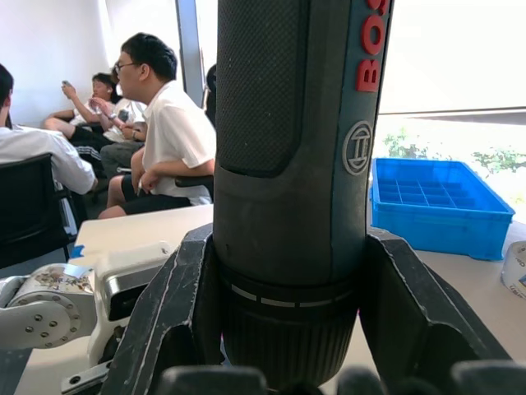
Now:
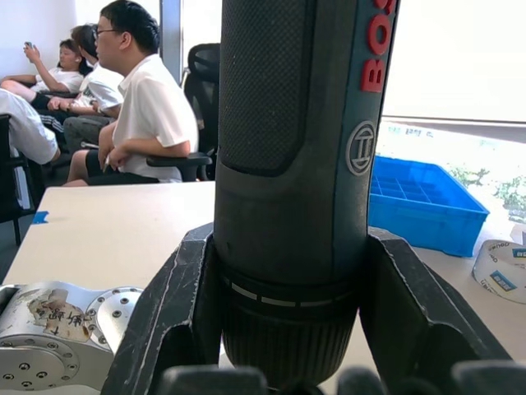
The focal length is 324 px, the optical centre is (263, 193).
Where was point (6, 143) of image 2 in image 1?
[51, 179]
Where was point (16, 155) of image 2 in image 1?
[60, 188]
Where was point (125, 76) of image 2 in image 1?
[147, 105]
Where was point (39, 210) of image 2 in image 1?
[76, 244]
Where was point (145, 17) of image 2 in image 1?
[161, 48]
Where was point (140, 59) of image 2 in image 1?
[160, 87]
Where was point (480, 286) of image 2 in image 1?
[509, 292]
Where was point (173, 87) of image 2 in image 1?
[194, 110]
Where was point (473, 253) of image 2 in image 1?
[503, 256]
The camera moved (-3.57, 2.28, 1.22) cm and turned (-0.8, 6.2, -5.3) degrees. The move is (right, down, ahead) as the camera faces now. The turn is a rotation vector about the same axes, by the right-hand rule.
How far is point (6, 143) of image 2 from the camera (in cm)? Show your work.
Same point in image 1: (51, 179)
Lens distortion: small
Corrected for the turn = (51, 179) rotated by (0.8, -6.2, 5.3) degrees = (-1, 150)
Shift in x = -1 - 6 = -7 px, too small to triangulate
Depth by eye ≈ 107.2 cm
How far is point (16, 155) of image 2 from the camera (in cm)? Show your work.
Same point in image 1: (60, 188)
Lens distortion: small
Corrected for the turn = (60, 188) rotated by (0.8, -6.2, 5.3) degrees = (9, 161)
Shift in x = 9 - 16 = -7 px, too small to triangulate
Depth by eye ≈ 115.1 cm
